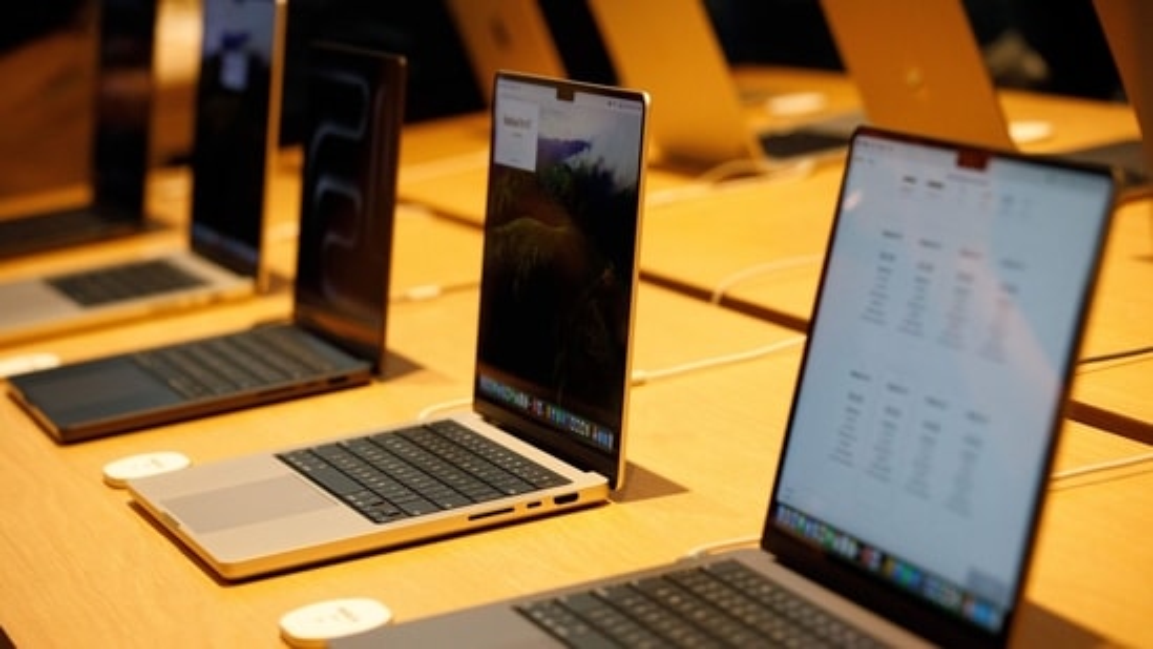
line length the laptop keyboard at 418,471 to the open laptop at 885,425 ... 0.31 metres
the silver laptop at 515,374 end-to-end length ... 0.33 metres
the laptop keyboard at 418,471 z distance from camera ... 1.48 metres
proximity winner the silver laptop at 515,374 vs the open laptop at 885,425 ... the open laptop
